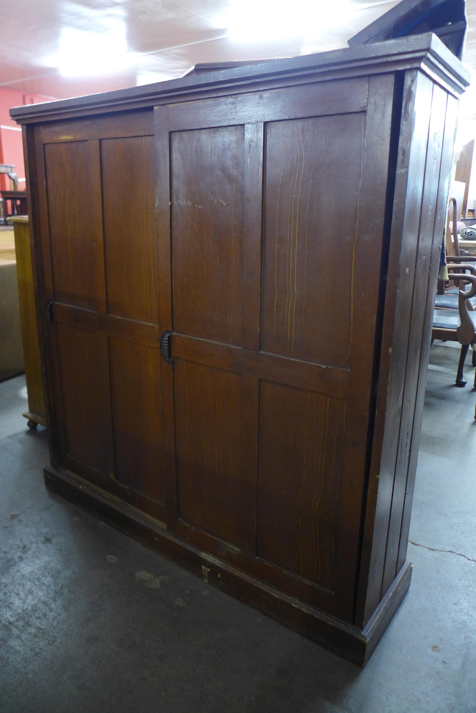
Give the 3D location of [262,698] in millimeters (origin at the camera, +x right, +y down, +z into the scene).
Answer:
(69, 961, 1372)

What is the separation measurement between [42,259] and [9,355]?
2.00 metres

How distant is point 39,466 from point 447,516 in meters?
2.05

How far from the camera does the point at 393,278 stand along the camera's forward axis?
119 cm

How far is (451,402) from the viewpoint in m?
3.45

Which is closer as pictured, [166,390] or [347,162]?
[347,162]

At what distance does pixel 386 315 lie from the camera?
1223 millimetres

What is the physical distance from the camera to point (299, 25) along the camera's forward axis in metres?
5.97

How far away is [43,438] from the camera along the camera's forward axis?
9.51 ft

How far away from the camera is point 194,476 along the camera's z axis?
177 centimetres

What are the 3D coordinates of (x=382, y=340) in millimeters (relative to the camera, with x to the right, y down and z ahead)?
(369, -42, 1241)

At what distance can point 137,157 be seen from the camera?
1664 mm

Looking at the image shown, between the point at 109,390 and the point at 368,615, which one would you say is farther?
the point at 109,390

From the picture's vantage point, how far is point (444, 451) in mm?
2801

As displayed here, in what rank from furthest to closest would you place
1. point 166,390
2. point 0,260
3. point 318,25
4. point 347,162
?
point 318,25, point 0,260, point 166,390, point 347,162

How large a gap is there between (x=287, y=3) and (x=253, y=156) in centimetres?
528

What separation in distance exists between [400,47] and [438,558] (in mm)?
1789

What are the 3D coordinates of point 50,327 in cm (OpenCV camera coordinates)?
(-84, -13, 219)

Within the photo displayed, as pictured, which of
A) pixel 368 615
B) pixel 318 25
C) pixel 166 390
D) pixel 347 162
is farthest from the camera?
pixel 318 25

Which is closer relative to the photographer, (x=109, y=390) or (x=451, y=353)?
(x=109, y=390)

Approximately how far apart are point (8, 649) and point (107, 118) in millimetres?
1774

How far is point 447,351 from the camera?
15.1 feet

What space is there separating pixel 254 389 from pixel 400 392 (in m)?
0.43
